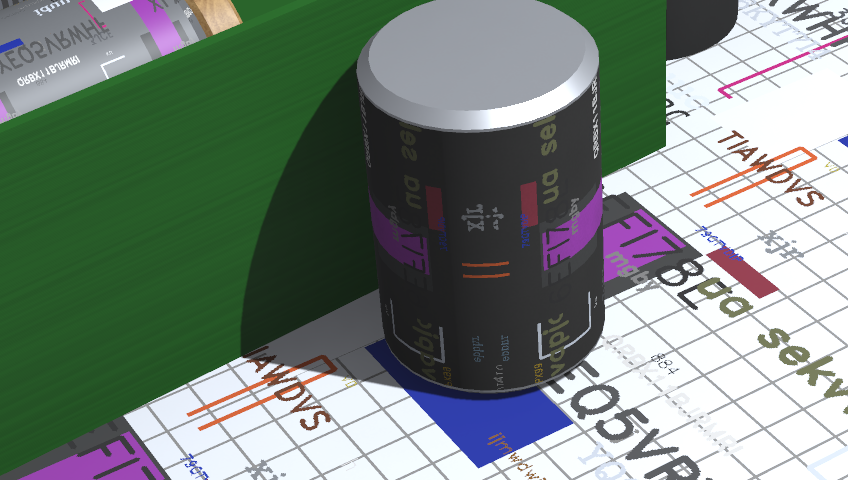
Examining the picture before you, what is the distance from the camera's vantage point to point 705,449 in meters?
0.660

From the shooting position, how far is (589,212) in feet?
2.168

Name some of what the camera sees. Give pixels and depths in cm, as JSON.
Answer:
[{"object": "can", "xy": [485, 191], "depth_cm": 63.3}]

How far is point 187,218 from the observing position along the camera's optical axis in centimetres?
66.8

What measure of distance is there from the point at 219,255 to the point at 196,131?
0.160 ft

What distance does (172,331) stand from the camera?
0.687 metres

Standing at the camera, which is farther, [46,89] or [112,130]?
[46,89]

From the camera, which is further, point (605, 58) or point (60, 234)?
point (605, 58)

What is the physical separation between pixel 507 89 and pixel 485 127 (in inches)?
0.63

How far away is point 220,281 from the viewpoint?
68.9 centimetres

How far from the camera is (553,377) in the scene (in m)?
0.684

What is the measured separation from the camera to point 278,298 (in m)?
0.708

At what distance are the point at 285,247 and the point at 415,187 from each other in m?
0.075

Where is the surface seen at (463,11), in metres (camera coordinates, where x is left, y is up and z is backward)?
(-0.012, 0.071, -0.665)

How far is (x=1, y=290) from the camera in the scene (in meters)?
0.637

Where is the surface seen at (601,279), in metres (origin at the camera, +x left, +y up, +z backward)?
(-0.057, -0.013, -0.688)

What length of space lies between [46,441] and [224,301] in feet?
0.238

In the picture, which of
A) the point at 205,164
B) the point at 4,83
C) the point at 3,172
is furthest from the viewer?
the point at 4,83
